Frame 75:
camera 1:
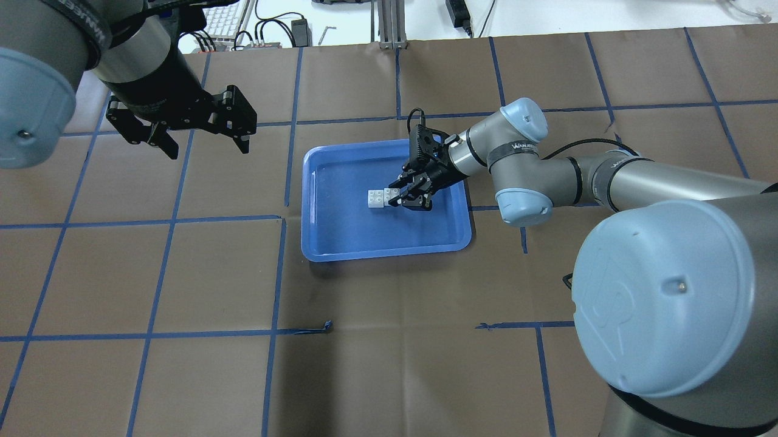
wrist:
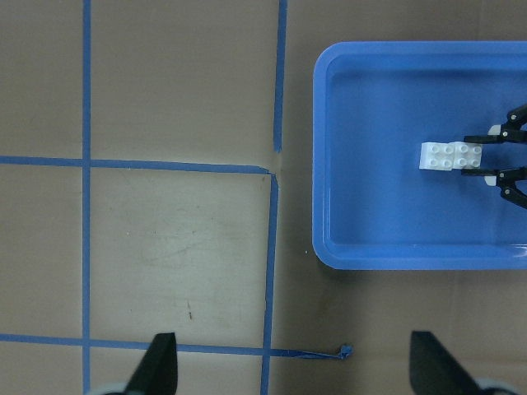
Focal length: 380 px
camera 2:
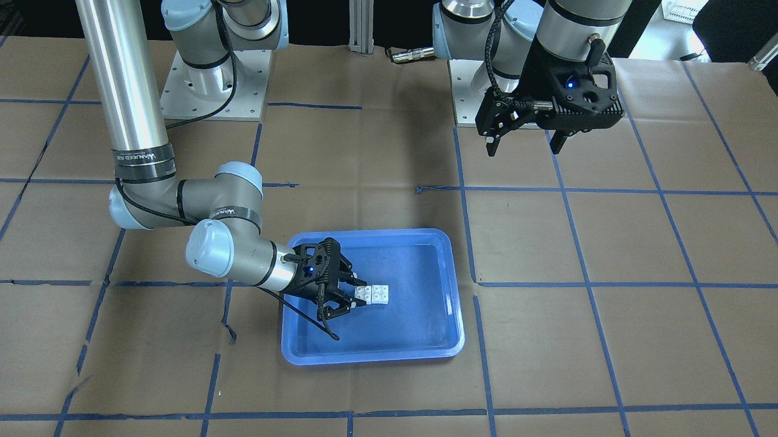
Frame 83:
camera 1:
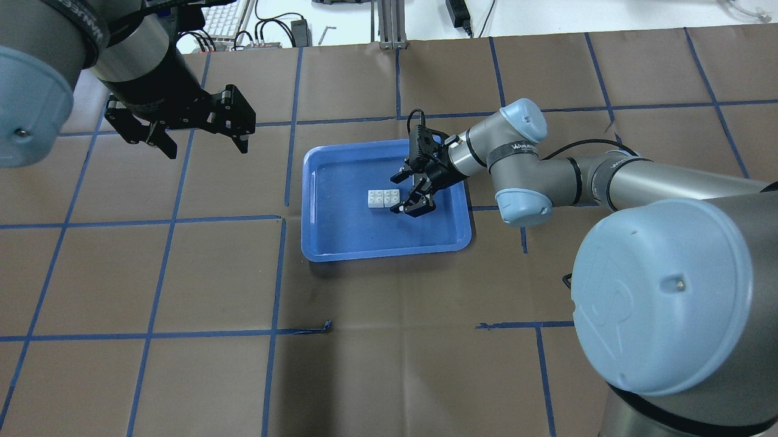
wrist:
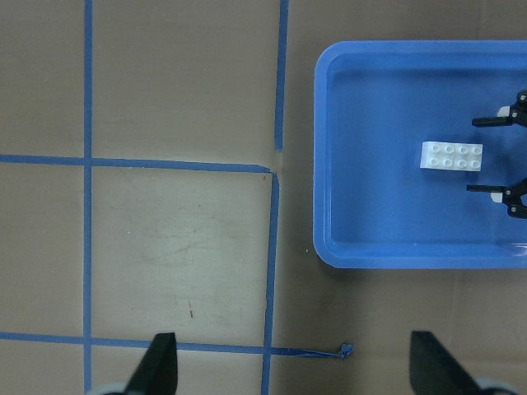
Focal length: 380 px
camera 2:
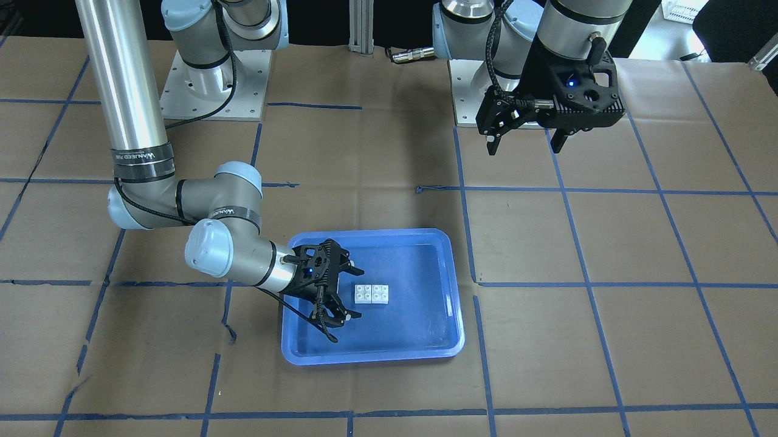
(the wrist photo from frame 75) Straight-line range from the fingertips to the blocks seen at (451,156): 37.6 cm.
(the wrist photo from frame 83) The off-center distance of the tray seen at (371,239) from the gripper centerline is 12.0 cm right.
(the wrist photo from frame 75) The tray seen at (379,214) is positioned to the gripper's right.
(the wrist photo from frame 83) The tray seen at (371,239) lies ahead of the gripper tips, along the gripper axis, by 32.7 cm.
